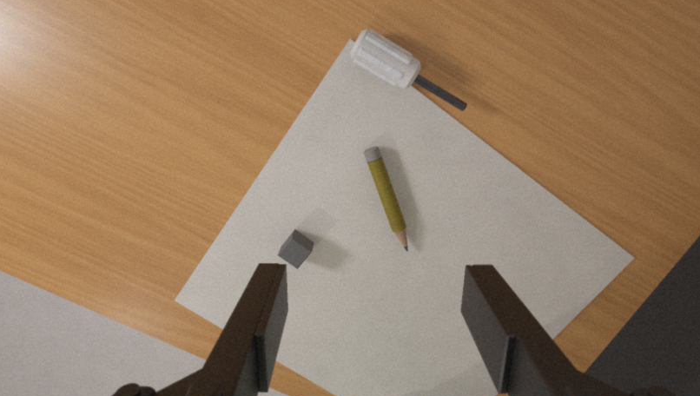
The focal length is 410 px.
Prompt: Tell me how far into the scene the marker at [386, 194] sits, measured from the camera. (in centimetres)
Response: ~33.4 centimetres

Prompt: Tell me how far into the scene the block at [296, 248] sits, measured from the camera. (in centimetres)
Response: ~34.0 centimetres

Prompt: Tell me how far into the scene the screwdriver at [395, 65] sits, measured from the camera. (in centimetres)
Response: ~29.5 centimetres

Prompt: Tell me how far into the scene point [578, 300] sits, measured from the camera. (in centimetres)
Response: ~37.5 centimetres

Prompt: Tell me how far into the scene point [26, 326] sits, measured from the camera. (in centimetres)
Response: ~122.2 centimetres

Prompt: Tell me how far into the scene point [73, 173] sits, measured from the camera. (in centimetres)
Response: ~34.6 centimetres

